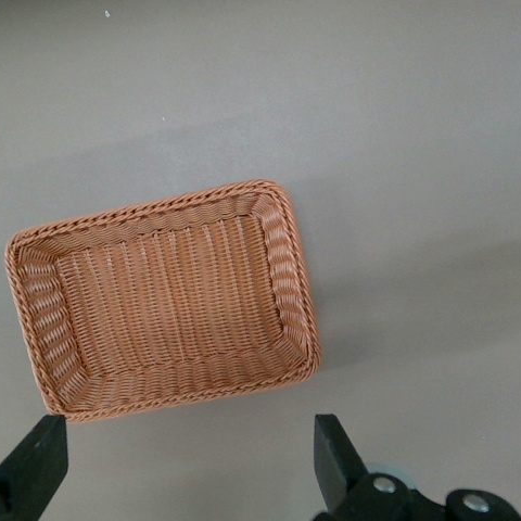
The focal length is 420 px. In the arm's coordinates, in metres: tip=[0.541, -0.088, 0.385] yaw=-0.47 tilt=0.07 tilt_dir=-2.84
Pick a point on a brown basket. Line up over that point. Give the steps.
Brown basket: at (165, 303)
Where the gripper would land: (224, 273)
Offset right in the image ~ -0.078 m
Offset up in the image ~ -0.037 m
Image right, in the arm's axes = (cos(yaw), sin(yaw)) = (cos(-0.47), sin(-0.47)) = (0.892, -0.453)
Image up, in the arm's axes = (-sin(yaw), cos(yaw)) = (0.453, 0.892)
Move = offset right * image right + offset up * image up = -0.078 * (0.892, -0.453) + (-0.037) * (0.453, 0.892) = (-0.086, 0.002) m
New position = tip + move = (0.541, -0.088) + (-0.086, 0.002) = (0.455, -0.086) m
Length of the move = sqrt((-0.086)**2 + 0.002**2) = 0.086 m
Already lined up (within 0.02 m)? 0.086 >= 0.02, so no
